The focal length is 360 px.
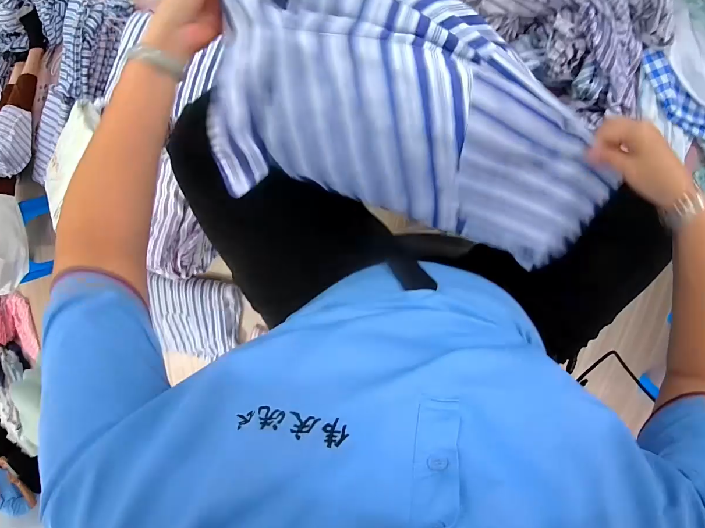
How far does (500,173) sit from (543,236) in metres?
0.088

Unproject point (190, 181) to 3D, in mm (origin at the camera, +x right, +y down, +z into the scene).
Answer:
(-185, -91, 369)

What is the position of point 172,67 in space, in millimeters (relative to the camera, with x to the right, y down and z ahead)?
(-171, -178, 263)

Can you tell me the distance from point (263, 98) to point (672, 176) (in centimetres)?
37.2

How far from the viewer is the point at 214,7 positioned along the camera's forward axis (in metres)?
0.283

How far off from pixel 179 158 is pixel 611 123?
45.1cm

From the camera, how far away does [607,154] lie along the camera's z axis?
0.887 feet

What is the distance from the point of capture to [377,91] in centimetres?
26.4

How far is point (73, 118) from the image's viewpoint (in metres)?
0.676

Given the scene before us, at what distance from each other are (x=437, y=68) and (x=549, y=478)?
0.303 metres

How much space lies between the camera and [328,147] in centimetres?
29.9

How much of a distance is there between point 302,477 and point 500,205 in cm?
28.7

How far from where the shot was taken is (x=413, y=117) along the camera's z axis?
0.274 meters

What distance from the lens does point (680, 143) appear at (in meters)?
0.542

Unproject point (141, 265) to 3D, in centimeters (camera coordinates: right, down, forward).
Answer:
(-18.0, 0.3, 26.6)

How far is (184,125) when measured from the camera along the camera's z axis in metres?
0.339

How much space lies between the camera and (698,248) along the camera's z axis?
7.82 inches
